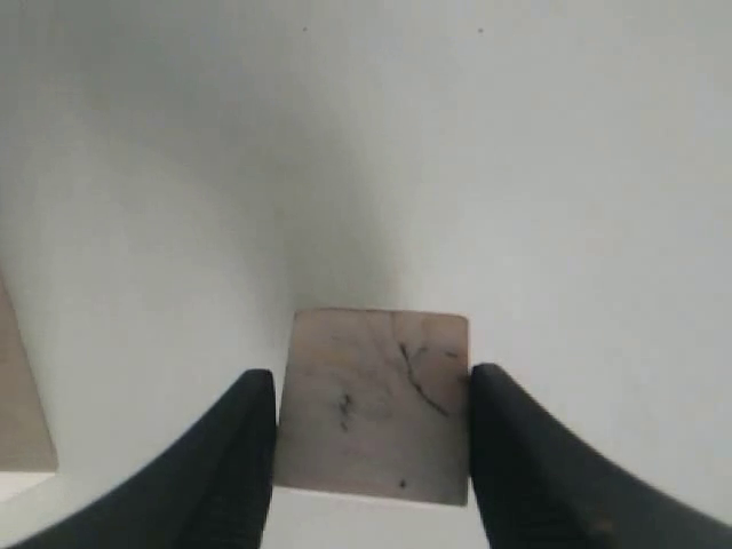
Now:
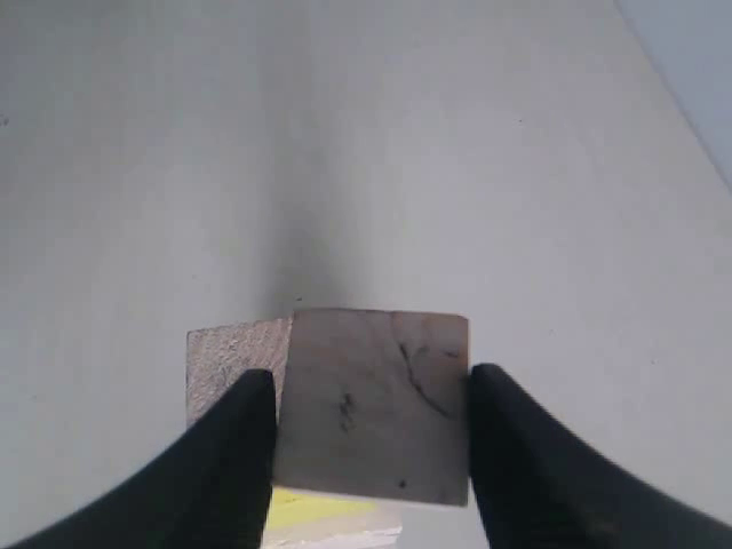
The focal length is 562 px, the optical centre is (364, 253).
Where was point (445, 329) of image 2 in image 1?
moved
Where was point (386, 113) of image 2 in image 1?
out of view
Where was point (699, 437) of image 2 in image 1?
[562, 128]
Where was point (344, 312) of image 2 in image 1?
moved
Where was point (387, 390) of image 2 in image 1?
moved
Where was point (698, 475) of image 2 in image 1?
[571, 186]
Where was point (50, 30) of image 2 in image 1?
out of view
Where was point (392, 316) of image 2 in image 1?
moved
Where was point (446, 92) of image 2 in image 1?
out of view
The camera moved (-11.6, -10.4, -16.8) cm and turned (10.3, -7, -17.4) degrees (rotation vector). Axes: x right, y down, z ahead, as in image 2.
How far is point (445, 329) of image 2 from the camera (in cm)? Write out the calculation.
Same point in image 1: it moved, so can't triangulate
Estimated depth ≈ 12.6 cm
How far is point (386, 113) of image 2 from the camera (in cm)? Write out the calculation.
Same point in image 1: out of view, so can't triangulate
Estimated depth ≈ 53.6 cm
